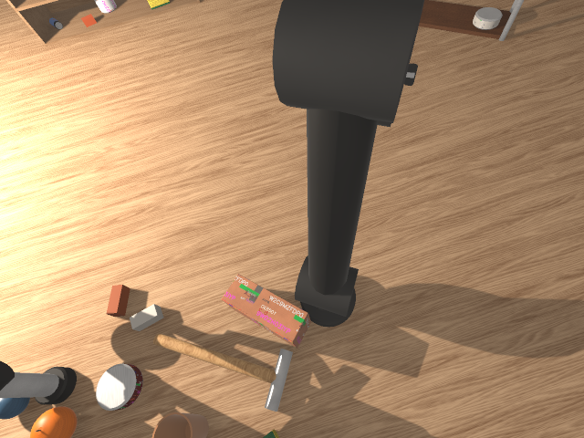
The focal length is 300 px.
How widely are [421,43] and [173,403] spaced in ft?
4.367

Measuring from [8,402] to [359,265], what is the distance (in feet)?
2.587

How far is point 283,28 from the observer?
0.759 feet

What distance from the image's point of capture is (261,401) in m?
0.612

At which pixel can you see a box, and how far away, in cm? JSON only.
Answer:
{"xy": [146, 318], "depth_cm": 69.0}

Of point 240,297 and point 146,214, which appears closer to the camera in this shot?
point 240,297

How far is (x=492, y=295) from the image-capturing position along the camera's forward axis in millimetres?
660

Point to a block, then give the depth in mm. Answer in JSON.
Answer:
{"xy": [118, 300], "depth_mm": 716}

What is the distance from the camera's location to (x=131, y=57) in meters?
1.266

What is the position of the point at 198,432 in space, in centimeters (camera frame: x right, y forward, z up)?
(-16.6, 53.8, -37.8)

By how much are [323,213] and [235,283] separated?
332 millimetres

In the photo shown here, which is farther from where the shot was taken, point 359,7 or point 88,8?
point 88,8

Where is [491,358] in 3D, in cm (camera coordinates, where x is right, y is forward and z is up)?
(39.7, 60.4, -27.7)

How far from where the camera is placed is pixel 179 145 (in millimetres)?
987

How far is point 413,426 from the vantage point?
565 mm

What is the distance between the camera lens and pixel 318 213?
0.385 meters

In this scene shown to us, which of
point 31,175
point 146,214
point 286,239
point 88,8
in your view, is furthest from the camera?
point 88,8

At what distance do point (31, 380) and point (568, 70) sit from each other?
161.7cm

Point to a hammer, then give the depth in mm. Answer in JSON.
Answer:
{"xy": [236, 365], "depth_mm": 626}

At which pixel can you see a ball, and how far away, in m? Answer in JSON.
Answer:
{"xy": [13, 407], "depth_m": 0.617}

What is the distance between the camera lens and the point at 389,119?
258mm
